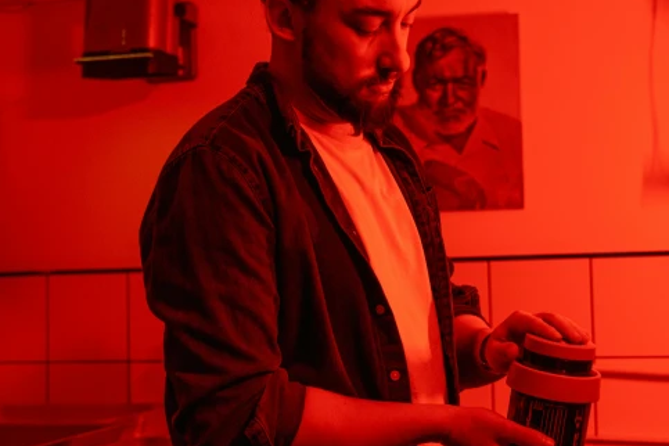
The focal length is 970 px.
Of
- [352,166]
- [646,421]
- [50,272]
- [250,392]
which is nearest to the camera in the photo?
[250,392]

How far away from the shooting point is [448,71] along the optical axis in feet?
6.88

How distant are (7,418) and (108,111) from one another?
2.44 feet

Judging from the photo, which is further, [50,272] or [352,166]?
[50,272]

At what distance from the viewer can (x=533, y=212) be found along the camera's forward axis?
2040 millimetres

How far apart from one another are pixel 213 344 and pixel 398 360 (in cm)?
20

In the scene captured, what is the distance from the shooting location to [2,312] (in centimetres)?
239

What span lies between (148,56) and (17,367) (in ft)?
2.73

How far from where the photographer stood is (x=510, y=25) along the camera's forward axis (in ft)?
6.78

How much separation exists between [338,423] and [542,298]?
1.33 metres

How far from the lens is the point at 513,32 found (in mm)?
2061

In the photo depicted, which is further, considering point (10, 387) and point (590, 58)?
point (10, 387)

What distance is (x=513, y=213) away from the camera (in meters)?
2.05

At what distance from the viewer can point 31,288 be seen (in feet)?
7.79

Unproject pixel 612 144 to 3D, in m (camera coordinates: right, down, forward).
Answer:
(0.58, -0.16, 1.99)

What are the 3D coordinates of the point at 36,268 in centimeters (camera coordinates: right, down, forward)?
(-72, 11, 238)

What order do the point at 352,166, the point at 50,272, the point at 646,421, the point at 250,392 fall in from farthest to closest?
the point at 50,272 → the point at 646,421 → the point at 352,166 → the point at 250,392

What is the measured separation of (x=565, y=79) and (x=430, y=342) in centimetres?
124

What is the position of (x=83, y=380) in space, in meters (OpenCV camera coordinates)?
(-0.59, 0.37, 2.32)

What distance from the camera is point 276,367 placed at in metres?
0.75

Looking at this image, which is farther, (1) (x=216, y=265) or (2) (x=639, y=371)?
(2) (x=639, y=371)

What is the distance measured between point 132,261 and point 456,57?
889 mm

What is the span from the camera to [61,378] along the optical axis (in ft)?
7.67
